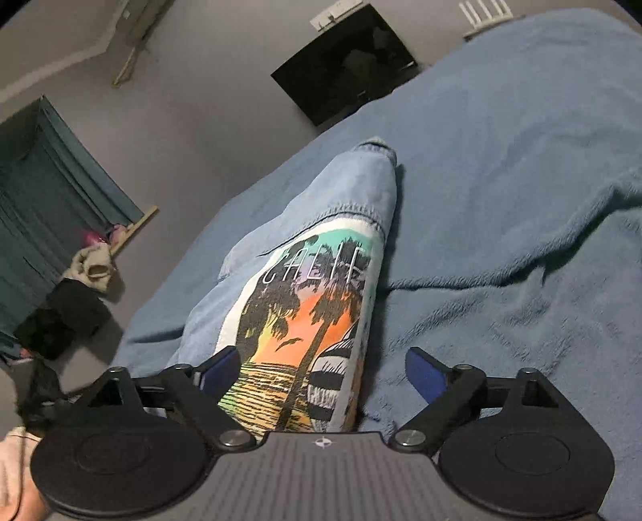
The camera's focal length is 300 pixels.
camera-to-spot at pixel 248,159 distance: 2.20 m.
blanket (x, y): 522,200
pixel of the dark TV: 345,64
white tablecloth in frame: N.
